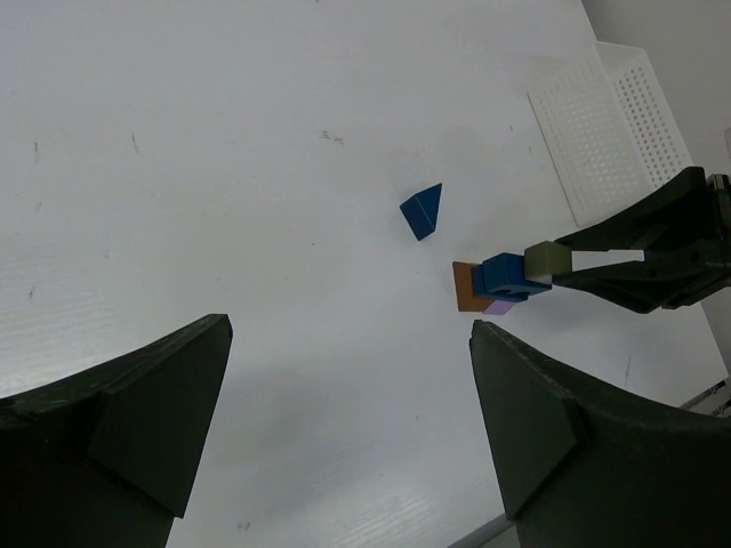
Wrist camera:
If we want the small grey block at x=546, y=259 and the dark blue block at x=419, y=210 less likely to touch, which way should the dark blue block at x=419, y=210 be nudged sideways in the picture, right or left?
left

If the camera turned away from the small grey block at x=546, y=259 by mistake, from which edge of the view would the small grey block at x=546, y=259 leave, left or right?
right

